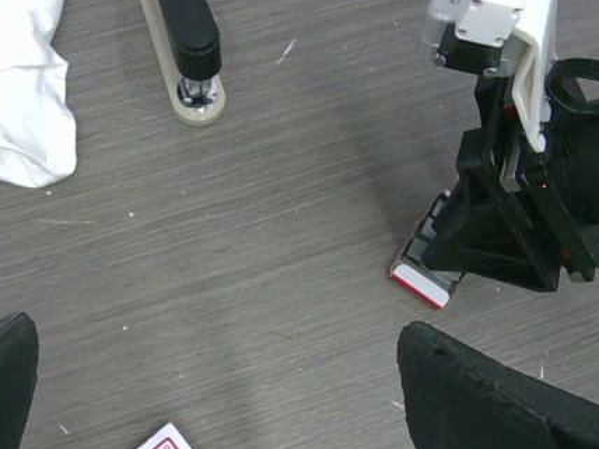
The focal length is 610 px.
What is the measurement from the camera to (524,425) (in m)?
0.09

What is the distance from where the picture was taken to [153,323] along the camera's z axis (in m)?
0.36

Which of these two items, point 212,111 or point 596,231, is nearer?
point 596,231

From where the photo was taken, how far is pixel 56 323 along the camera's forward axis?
35.2 centimetres

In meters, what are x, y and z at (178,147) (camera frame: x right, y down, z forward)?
(-0.081, -0.051, 0.398)

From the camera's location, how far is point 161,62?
40.5cm

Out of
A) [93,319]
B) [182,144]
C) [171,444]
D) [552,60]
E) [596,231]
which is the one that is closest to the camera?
[552,60]

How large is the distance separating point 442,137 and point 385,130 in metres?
0.04

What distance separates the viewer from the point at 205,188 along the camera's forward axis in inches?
15.46

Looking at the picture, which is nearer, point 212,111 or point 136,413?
point 136,413

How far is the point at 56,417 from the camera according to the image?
33.7cm

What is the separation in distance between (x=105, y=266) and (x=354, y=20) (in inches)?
9.75

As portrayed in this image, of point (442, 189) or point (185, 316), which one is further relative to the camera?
point (442, 189)

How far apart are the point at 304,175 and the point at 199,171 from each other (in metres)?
0.07

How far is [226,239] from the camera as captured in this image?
1.263 ft

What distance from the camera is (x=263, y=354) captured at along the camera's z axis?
36.8 centimetres

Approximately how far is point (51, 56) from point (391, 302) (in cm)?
27.4

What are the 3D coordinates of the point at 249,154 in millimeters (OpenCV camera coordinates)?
(-34, -46, 405)

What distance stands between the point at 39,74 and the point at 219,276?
0.17 m

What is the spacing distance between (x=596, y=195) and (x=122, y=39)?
0.31 meters

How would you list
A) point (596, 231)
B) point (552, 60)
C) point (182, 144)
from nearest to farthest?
point (552, 60) → point (596, 231) → point (182, 144)

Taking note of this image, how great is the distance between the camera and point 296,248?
39.1 centimetres

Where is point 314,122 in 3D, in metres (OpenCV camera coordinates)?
(0.008, -0.069, 0.419)
